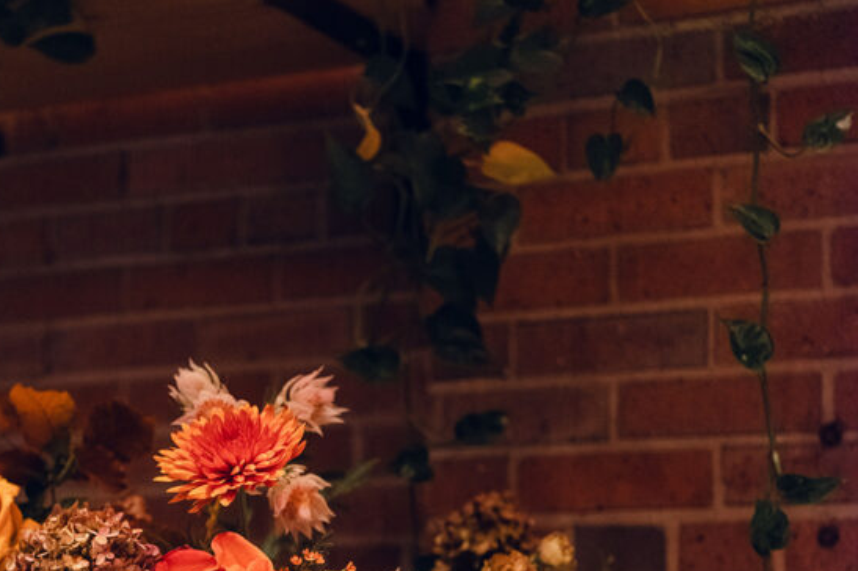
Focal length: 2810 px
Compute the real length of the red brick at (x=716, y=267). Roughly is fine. about 0.2m
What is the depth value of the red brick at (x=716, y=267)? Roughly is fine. about 2.4m
